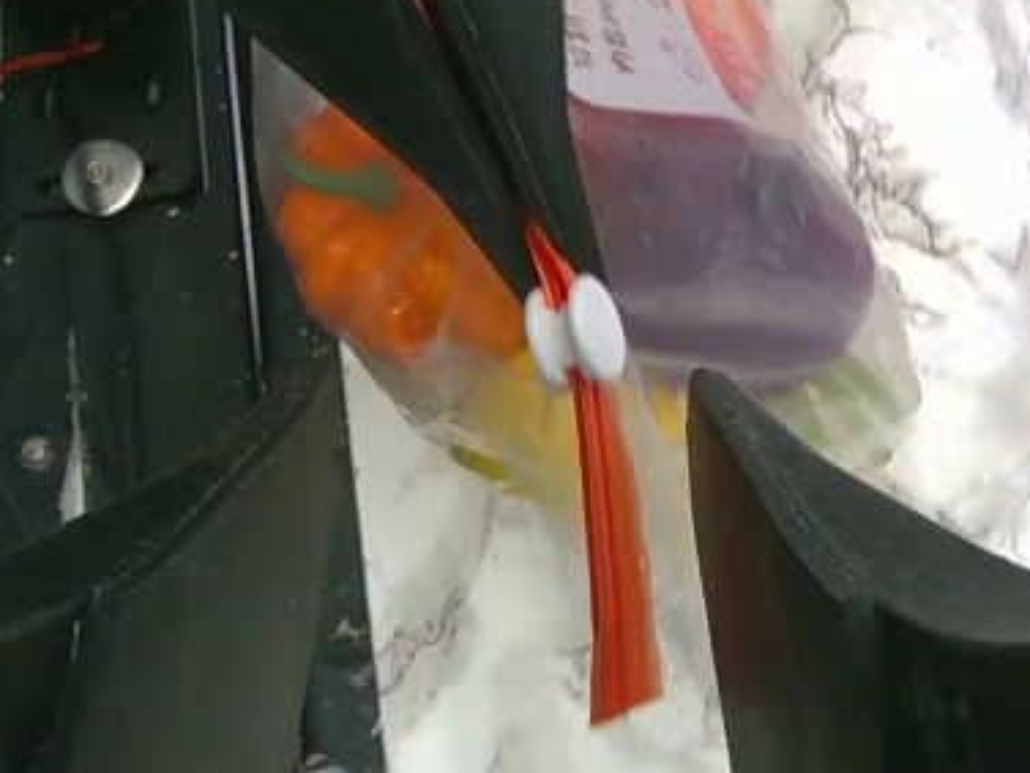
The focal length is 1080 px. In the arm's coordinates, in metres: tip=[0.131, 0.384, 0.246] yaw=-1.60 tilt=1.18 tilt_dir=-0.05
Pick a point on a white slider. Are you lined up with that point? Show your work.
White slider: pixel (580, 337)
Going straight down, the gripper lands at: (510, 515)
Gap right in the picture ≈ 0.010 m
Gap up in the picture ≈ 0.008 m
Picture right, in the arm's axes = (cos(yaw), sin(yaw)) = (cos(-1.60), sin(-1.60)) = (-0.029, -1.000)
Picture up, in the arm's axes = (-sin(yaw), cos(yaw)) = (1.000, -0.029)
Move = gap right × picture right + gap up × picture up = 0.010 × (-0.029, -1.000) + 0.008 × (1.000, -0.029) = (0.008, -0.010) m
New position = tip + move = (0.131, 0.384) + (0.008, -0.010) = (0.139, 0.374) m
Distance to move = √(0.008² + (-0.010)²) = 0.013 m
Lined up (within 0.02 m)? 0.013 < 0.02, so yes
